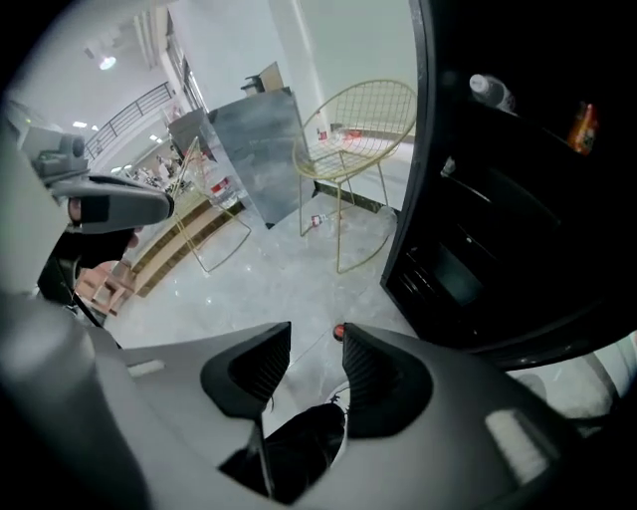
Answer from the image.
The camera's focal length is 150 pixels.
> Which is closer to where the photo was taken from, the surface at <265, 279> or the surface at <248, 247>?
The surface at <265, 279>
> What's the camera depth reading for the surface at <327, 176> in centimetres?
45.9cm
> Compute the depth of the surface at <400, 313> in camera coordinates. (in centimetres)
56.3cm
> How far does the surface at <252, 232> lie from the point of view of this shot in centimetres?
112.9cm
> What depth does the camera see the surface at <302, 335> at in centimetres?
60.1cm
